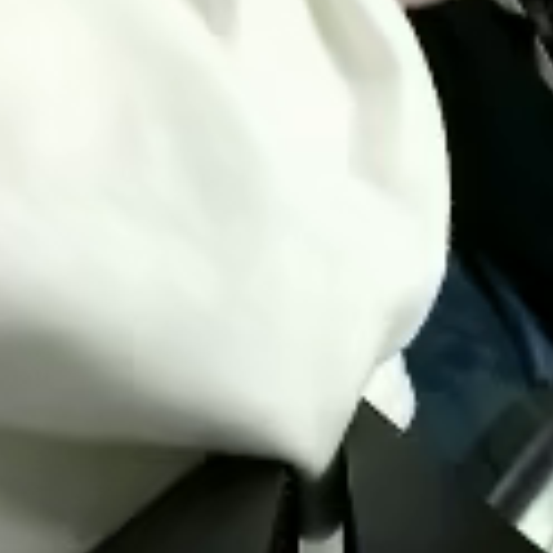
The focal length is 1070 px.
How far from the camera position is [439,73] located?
2.967 feet

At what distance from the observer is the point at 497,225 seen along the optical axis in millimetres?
908

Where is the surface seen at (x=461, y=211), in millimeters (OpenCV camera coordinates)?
(159, -56, 916)

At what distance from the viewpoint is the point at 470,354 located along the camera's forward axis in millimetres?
902

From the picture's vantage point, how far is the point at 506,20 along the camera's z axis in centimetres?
95.2

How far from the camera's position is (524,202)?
35.42 inches

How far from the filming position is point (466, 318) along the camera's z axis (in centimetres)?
91.3

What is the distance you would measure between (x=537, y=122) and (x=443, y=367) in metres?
0.23

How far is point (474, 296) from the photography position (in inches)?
36.53

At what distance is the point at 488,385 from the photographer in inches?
35.65

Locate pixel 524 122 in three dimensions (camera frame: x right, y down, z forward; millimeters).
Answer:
(211, -132, 907)

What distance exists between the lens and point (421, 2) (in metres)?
1.04

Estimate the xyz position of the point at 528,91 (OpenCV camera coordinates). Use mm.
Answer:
(219, -161, 922)
